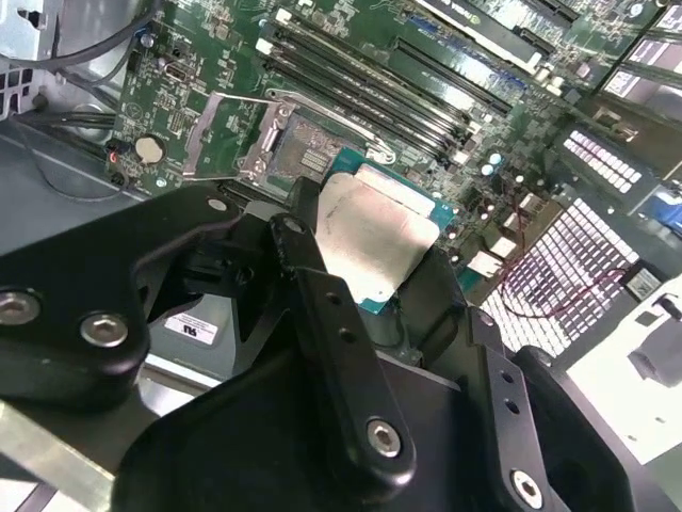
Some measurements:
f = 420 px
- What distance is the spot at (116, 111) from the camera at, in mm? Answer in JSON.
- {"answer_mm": 305}
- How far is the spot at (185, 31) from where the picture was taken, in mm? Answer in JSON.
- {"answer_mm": 275}
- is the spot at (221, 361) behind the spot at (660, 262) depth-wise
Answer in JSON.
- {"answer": true}
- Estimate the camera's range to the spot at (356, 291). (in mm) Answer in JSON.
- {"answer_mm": 161}
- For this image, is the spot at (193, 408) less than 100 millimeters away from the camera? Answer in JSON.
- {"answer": true}
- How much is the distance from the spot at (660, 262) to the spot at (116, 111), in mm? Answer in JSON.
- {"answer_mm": 347}
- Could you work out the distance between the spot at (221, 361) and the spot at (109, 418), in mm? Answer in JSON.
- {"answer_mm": 200}
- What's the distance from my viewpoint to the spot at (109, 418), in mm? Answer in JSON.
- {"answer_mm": 61}
